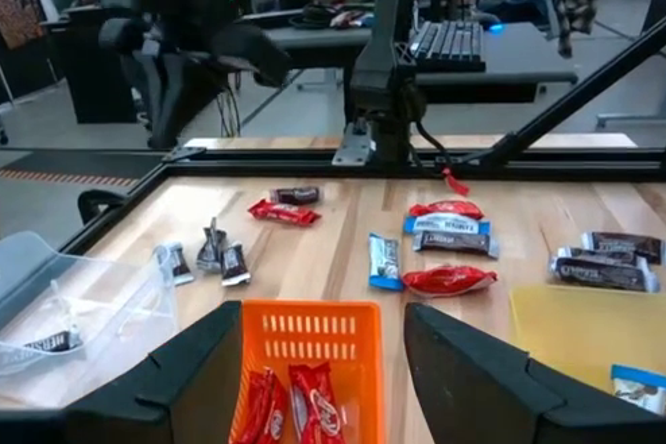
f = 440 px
Question: Robot self-check: advance 100 millimetres in gripper direction; still short of the orange bin at pixel (298, 332)? (Y/N)
Answer: Y

Question: I'm trying to aim at the orange bin at pixel (298, 332) — tell me the sideways and up/down shift.
Answer: Left: 0 millimetres / down: 132 millimetres

